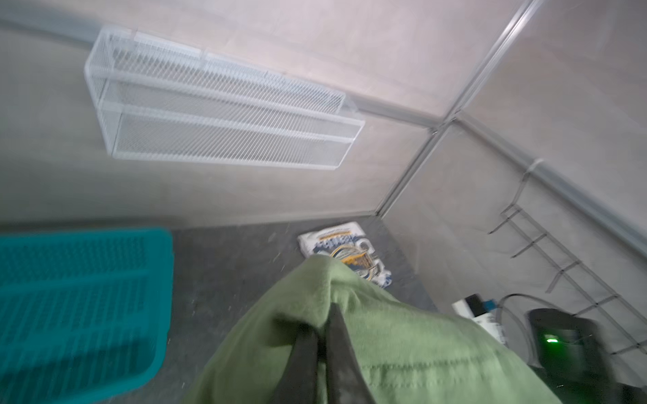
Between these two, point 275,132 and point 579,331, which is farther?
point 275,132

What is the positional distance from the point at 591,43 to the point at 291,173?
749 mm

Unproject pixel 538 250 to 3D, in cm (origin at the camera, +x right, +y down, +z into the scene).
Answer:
(55.2, 11.7, 59.2)

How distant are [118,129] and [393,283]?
2.677 ft

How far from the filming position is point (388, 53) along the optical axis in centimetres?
53.2

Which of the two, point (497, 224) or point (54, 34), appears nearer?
point (54, 34)

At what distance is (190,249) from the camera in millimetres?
604

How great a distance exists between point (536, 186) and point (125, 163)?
970mm

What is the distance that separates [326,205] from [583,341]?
644mm

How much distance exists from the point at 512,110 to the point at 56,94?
98.4 cm

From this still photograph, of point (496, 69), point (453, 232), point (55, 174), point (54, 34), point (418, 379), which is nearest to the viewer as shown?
point (418, 379)

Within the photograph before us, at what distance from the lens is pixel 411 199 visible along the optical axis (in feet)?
2.892

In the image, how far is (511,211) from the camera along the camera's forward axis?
635mm

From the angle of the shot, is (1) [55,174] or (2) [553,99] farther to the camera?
(2) [553,99]

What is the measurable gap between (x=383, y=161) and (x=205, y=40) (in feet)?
1.939

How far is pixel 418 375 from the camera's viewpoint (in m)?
0.098

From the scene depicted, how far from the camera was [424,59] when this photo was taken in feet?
1.911

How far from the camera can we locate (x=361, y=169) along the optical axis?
77.3 centimetres

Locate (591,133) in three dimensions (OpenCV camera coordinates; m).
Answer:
(0.596, -0.143, 0.503)

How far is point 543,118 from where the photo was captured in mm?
565

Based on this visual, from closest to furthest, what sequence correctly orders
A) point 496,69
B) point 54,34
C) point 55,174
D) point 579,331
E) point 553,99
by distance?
point 579,331 < point 54,34 < point 55,174 < point 553,99 < point 496,69

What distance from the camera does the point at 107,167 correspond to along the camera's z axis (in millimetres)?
468

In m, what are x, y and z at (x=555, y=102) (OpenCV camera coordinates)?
(0.561, -0.226, 0.545)
